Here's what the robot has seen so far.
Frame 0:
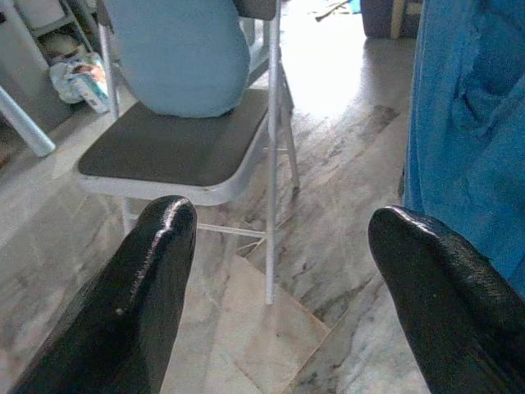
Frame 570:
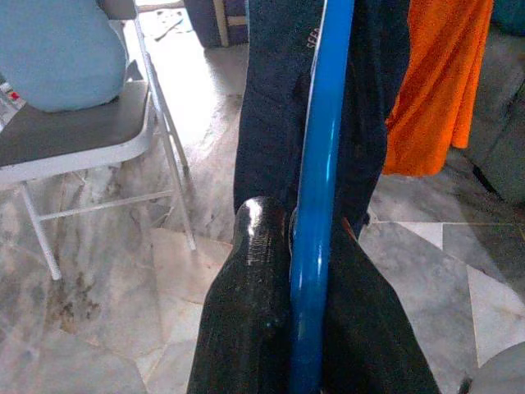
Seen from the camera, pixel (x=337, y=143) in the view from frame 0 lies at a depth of 1.18 m.
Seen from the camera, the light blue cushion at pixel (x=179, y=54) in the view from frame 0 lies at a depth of 0.65 m.
